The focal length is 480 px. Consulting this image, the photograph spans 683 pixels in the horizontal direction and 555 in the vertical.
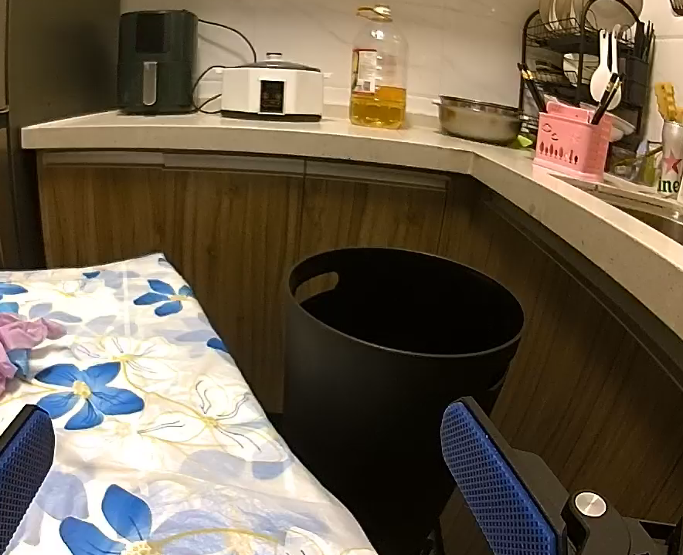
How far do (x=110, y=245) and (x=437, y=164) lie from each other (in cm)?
72.7

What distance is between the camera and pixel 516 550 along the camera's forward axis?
76 mm

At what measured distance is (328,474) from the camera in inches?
15.52

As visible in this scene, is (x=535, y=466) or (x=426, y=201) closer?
(x=535, y=466)

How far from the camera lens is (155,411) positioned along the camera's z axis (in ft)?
1.084

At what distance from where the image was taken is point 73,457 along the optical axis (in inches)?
10.31

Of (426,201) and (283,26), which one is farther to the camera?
(283,26)

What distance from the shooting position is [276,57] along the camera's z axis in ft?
3.756

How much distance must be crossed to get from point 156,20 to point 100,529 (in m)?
1.240

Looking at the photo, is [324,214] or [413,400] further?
[324,214]

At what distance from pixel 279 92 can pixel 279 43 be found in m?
0.357

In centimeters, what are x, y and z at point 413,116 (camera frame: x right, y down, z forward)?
(23.8, -49.3, 139.7)

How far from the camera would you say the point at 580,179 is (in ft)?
2.606

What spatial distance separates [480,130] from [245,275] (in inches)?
29.07

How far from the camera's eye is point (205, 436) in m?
0.320

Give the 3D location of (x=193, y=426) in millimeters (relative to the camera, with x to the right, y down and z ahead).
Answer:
(-108, 113, 328)

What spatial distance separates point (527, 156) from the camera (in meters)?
1.029

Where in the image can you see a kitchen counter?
(408, 133)
